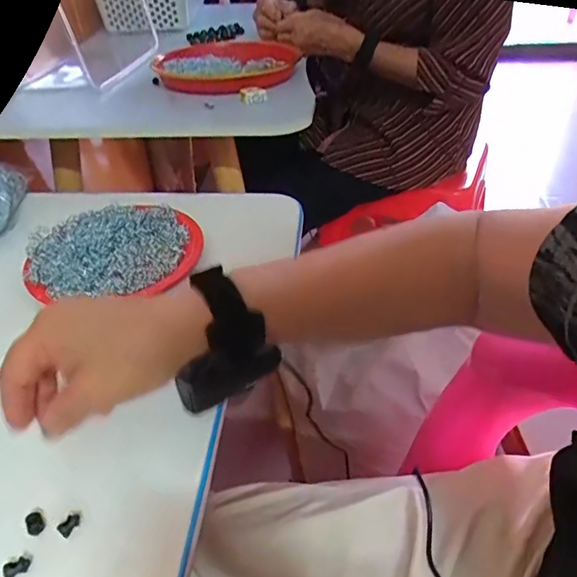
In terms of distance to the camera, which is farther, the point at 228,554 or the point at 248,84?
the point at 248,84

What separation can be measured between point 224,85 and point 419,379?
46.9 cm

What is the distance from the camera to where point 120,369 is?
0.911 feet

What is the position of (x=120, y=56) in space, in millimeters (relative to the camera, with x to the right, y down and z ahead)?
(-342, -470, 984)

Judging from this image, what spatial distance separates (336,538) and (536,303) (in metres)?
0.246

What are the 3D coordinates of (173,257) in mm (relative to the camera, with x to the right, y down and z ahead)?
(-112, -30, 470)

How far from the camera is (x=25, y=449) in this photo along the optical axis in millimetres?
321

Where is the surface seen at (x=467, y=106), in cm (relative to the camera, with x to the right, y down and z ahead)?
(31.6, -32.3, 85.7)

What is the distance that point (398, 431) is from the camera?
68.5 cm

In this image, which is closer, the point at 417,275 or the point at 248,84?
the point at 417,275

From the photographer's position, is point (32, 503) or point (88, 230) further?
point (88, 230)

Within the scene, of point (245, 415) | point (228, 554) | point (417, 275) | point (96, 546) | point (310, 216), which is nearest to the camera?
point (96, 546)

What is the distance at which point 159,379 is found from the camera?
280 millimetres

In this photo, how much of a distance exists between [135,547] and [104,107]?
1.975ft

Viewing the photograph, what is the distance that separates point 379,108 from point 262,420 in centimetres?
61.4

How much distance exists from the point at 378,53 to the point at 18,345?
2.525ft

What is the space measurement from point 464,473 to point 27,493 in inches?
13.69

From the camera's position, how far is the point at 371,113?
884mm

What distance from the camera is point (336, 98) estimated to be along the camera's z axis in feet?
2.913

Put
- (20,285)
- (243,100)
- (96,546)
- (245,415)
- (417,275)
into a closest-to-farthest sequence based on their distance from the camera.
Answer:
(96,546), (417,275), (20,285), (243,100), (245,415)

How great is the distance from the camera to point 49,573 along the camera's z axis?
265mm

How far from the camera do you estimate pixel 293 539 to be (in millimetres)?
397

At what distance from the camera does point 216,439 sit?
31.9 centimetres
